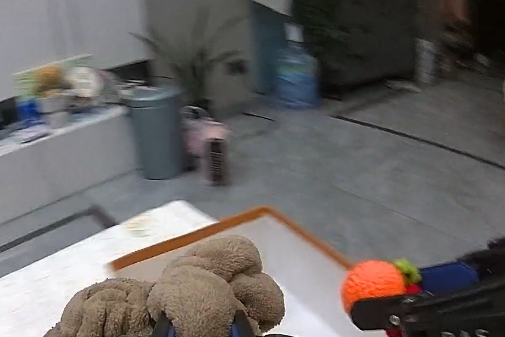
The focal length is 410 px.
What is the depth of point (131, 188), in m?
1.801
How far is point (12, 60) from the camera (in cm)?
161.0
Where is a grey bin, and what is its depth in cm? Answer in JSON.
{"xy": [155, 109], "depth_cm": 166.1}
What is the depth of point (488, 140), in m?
1.876
